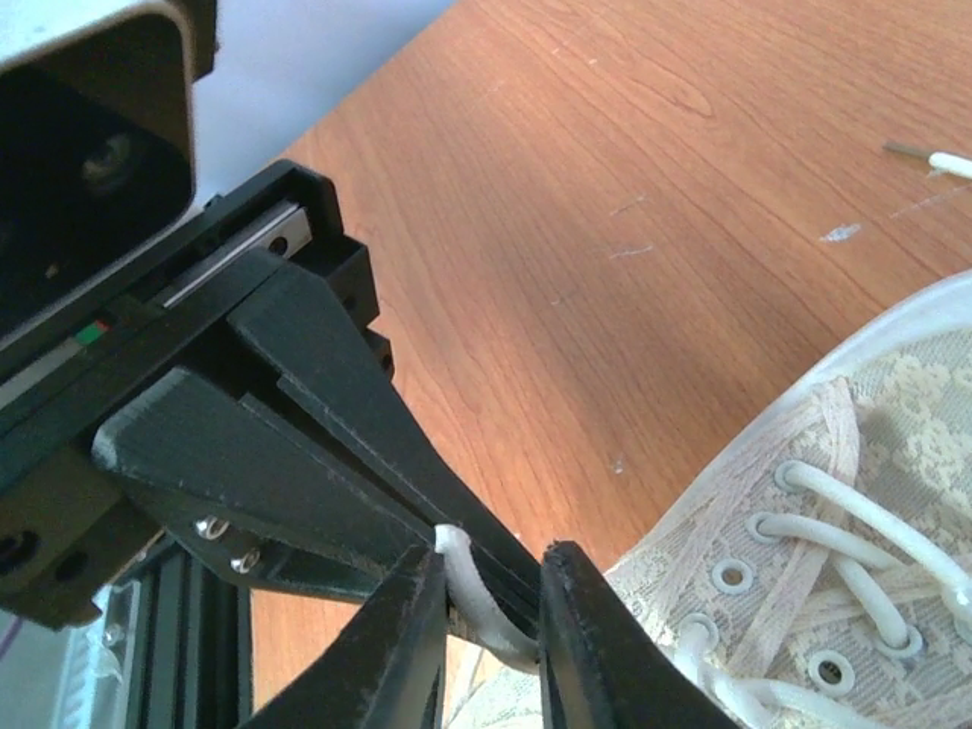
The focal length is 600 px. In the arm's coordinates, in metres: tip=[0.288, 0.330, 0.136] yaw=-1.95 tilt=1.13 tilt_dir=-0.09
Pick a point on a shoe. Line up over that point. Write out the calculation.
Shoe: at (801, 583)
Going straight down, the gripper lands at: (502, 578)
Gap right in the picture ~ 0.038 m
Gap up in the picture ~ 0.010 m
Picture right, in the arm's axes = (cos(yaw), sin(yaw)) = (cos(-1.95), sin(-1.95)) = (-0.370, -0.929)
Picture up, in the arm's axes = (-sin(yaw), cos(yaw)) = (0.929, -0.370)
Move = gap right * picture right + gap up * picture up = 0.038 * (-0.370, -0.929) + 0.010 * (0.929, -0.370) = (-0.005, -0.039) m
New position = tip + move = (0.288, 0.330) + (-0.005, -0.039) = (0.283, 0.291) m
Distance to move = sqrt((-0.005)**2 + (-0.039)**2) = 0.039 m
Already lined up (within 0.02 m)? 0.039 >= 0.02, so no
